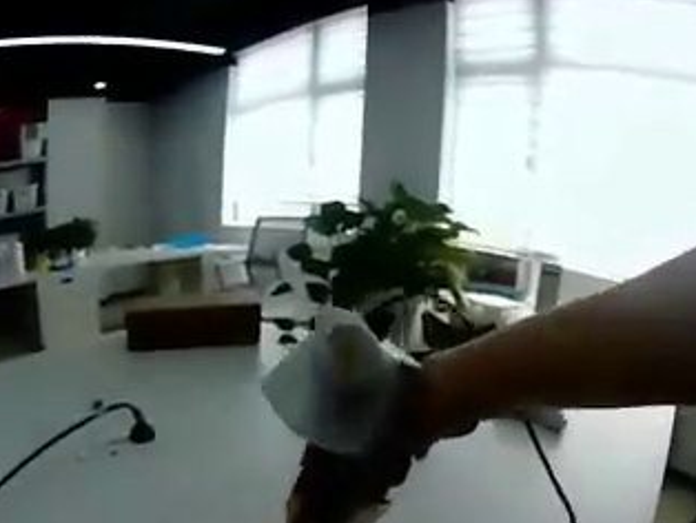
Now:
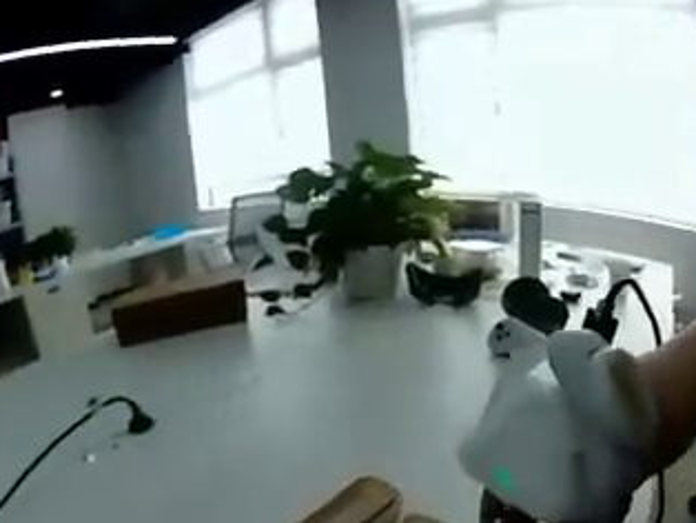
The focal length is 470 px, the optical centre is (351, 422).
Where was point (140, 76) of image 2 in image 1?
[184, 81]
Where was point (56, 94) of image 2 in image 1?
[99, 85]
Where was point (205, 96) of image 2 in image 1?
[244, 112]
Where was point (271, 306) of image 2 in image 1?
[284, 335]
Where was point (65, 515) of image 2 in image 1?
[57, 513]
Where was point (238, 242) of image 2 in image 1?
[255, 263]
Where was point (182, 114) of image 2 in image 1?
[220, 126]
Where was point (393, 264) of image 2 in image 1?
[409, 309]
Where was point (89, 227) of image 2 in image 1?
[111, 223]
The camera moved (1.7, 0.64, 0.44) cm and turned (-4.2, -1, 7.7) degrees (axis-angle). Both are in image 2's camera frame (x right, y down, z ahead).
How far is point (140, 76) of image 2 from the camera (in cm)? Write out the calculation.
Same point in image 1: (184, 81)
Lens distortion: too large to triangulate
Depth by eye ≈ 392.6 cm
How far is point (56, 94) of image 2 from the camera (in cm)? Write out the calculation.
Same point in image 1: (99, 85)
Lens distortion: too large to triangulate
Depth by eye ≈ 386.3 cm
